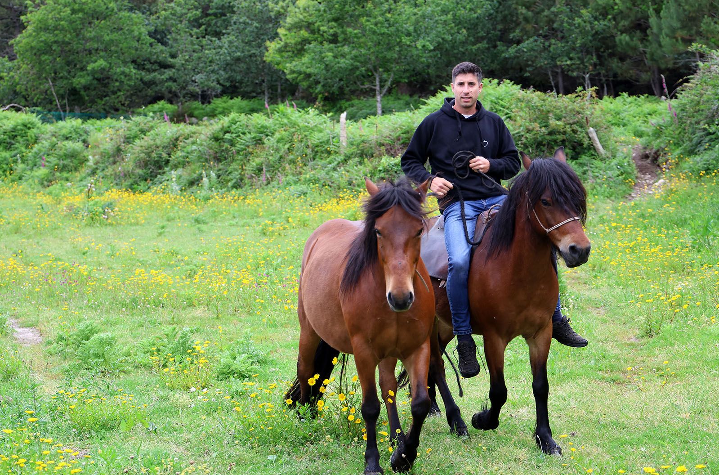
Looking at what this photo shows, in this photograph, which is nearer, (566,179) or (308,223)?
(566,179)

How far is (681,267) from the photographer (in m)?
9.93

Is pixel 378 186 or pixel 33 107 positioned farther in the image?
pixel 33 107

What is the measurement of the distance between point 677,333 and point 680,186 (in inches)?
280

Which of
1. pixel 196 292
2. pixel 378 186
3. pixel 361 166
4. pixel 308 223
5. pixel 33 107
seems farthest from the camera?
pixel 33 107

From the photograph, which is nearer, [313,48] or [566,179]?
[566,179]

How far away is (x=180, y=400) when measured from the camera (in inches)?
254

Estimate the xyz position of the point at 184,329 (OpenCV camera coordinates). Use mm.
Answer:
(-1878, 986, 7881)

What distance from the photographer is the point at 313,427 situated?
5.55 meters

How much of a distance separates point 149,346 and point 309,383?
284 cm

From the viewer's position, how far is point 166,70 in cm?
4459

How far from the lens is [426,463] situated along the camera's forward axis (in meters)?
5.08

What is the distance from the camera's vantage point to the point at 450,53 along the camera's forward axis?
3654 cm

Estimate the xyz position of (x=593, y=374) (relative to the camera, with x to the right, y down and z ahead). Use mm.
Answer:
(2258, 1322, 7296)

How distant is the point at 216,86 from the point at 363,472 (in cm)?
4117

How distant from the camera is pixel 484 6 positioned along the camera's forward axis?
36.2 m

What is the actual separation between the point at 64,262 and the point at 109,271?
2.89 feet

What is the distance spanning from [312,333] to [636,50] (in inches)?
1134

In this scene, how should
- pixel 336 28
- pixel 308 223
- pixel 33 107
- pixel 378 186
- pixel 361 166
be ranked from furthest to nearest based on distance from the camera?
1. pixel 33 107
2. pixel 336 28
3. pixel 361 166
4. pixel 308 223
5. pixel 378 186

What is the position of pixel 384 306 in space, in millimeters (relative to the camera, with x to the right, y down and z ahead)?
(156, 433, 4667)

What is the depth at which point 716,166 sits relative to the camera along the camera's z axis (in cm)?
1470

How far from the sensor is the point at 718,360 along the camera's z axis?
6.95 metres

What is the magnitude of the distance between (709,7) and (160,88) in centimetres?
3047
